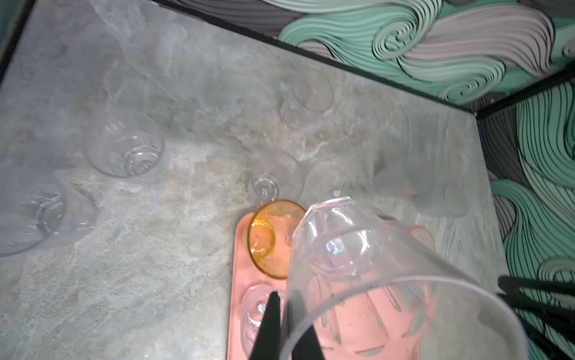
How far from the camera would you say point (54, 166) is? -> 283 mm
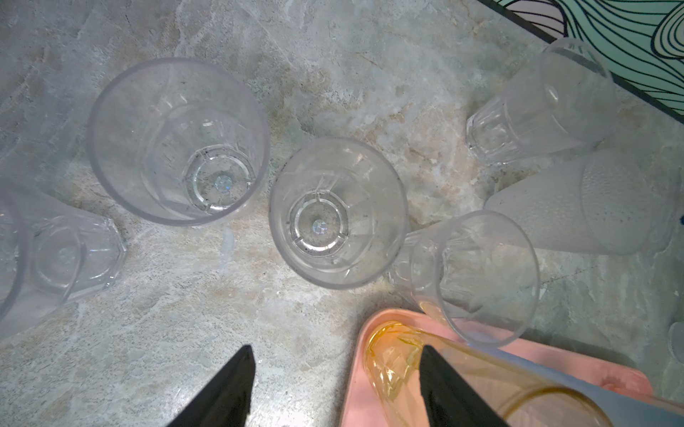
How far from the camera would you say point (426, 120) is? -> 265 mm
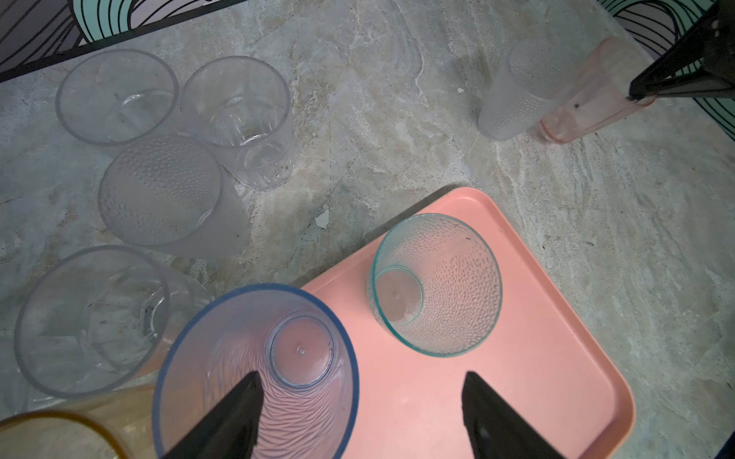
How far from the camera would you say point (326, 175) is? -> 293 mm
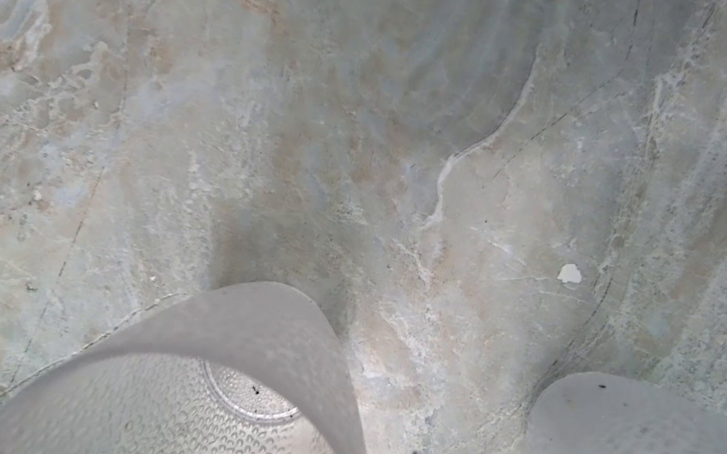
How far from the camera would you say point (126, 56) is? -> 162 mm
